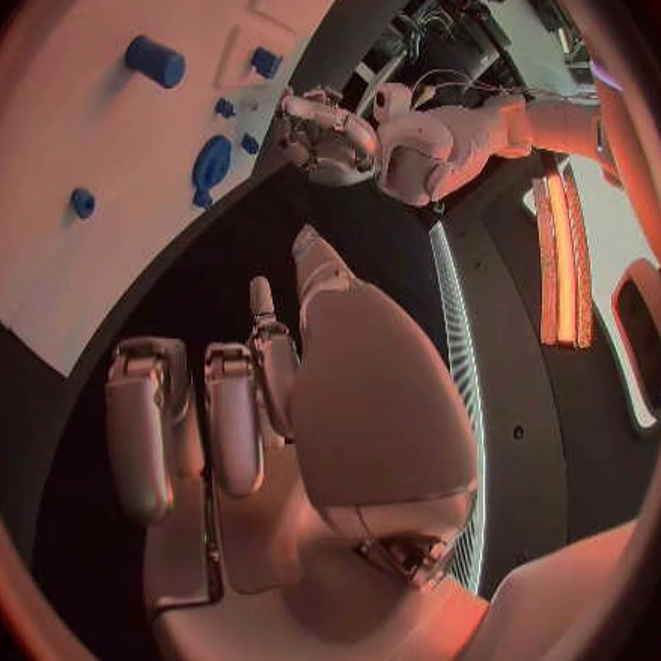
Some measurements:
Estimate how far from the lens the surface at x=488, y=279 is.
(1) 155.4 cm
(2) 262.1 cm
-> (1) 155.4 cm
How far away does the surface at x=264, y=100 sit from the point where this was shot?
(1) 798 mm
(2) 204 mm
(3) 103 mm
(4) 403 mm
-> (2) 204 mm
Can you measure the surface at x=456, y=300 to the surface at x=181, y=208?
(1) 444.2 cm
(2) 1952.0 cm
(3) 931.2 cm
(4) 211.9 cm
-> (4) 211.9 cm
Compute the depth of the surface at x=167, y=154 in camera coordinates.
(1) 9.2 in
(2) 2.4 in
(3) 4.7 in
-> (3) 4.7 in
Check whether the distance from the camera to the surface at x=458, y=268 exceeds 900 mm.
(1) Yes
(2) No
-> (1) Yes
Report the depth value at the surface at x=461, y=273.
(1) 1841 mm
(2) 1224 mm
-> (1) 1841 mm
